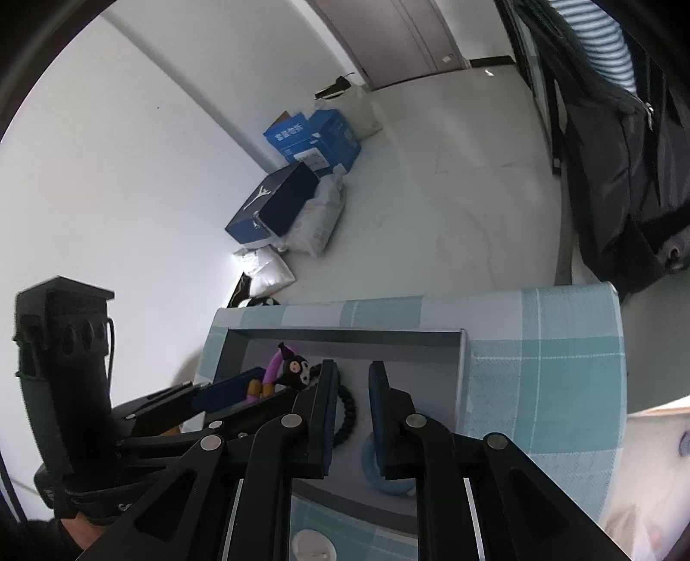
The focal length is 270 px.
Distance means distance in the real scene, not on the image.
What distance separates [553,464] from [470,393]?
76mm

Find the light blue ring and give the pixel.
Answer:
(371,475)

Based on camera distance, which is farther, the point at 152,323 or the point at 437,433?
the point at 152,323

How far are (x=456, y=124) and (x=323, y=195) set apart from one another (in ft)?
2.42

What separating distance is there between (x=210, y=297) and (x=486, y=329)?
41.56 inches

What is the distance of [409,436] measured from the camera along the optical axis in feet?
0.23

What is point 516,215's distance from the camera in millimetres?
647

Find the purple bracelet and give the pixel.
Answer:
(272, 367)

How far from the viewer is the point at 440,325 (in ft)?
0.59

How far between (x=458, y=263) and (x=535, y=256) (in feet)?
0.73

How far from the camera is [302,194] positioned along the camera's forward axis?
3.149 ft

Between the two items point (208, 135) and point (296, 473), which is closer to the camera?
point (296, 473)

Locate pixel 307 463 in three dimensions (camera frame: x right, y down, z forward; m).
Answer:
(-0.012, 0.044, 0.061)

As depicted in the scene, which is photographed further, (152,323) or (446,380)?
(152,323)

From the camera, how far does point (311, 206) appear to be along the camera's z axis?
95.2cm

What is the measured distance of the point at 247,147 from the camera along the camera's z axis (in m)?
1.04

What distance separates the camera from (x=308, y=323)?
0.805 ft

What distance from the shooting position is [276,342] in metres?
0.21

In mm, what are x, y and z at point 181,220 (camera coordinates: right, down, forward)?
(-660, -304, 840)
